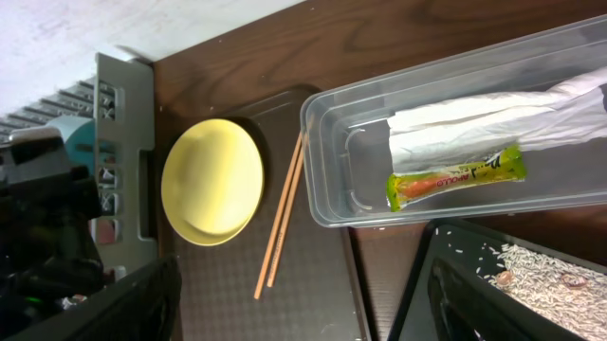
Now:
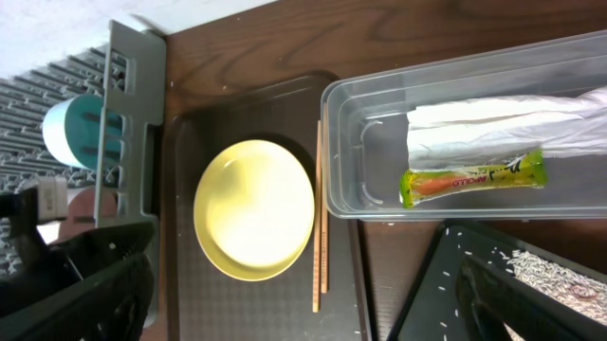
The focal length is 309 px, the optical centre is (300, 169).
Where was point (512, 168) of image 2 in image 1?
[493, 164]
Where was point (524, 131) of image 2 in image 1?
[500, 127]
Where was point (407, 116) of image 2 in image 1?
[387, 121]
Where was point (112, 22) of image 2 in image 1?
[98, 54]
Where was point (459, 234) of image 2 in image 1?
[449, 233]
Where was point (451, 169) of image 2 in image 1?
[433, 170]
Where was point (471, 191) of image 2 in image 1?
[455, 190]
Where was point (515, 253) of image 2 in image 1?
[504, 247]
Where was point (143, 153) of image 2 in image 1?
[137, 179]
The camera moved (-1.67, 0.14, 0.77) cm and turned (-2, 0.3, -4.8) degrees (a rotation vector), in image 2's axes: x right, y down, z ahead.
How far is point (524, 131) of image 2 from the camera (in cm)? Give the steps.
Same point in image 1: (500, 127)
Lens distortion: small
Without the rotation = (500, 127) rotated by (2, -0.3, 4.8) degrees = (502, 133)
Disparity in x = 502 − 524 = -22 px
Pixels from centre = 502 − 300 = 202 px
Depth = (focal length × move right − pixels from centre × move ahead) / disparity = (309 × (-1.67) − 202 × 0.77) / (-22) = (-516.03 − 155.54) / (-22) = -671.57 / (-22) = 30.5 cm
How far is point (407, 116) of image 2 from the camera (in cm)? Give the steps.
Same point in image 1: (387, 121)
Lens distortion: small
Without the rotation = (387, 121) rotated by (2, -0.3, 4.8) degrees = (390, 117)
Disparity in x = 390 − 407 = -17 px
Pixels from centre = 390 − 300 = 90 px
Depth = (focal length × move right − pixels from centre × move ahead) / disparity = (309 × (-1.67) − 90 × 0.77) / (-17) = (-516.03 − 69.3) / (-17) = -585.33 / (-17) = 34.4 cm
